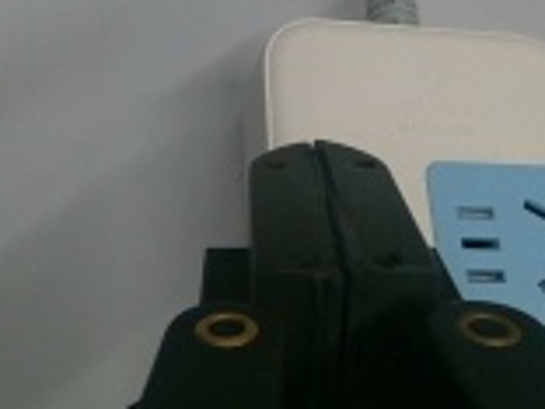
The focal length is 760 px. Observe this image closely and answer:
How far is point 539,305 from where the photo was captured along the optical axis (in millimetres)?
146

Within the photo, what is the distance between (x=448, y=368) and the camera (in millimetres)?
70

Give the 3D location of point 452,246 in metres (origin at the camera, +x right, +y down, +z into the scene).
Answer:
(0.034, 0.008, 0.146)

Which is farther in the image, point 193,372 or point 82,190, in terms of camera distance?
point 82,190

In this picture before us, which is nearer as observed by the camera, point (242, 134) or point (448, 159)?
point (448, 159)

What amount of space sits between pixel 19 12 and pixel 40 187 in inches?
1.79

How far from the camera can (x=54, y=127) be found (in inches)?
6.68

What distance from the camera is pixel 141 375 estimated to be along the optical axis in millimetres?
155

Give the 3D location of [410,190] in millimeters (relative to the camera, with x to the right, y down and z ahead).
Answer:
(27, -3, 149)

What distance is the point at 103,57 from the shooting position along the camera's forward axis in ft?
0.584

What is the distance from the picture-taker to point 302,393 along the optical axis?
3.22 inches

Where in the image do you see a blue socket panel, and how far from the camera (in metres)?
(522, 242), 0.150 metres

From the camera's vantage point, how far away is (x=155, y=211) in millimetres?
168

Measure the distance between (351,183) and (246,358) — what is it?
0.125ft

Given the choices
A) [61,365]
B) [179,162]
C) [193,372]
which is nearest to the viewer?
[193,372]

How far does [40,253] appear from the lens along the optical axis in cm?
16.0

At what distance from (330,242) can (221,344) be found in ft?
0.070

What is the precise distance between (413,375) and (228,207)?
3.81 inches
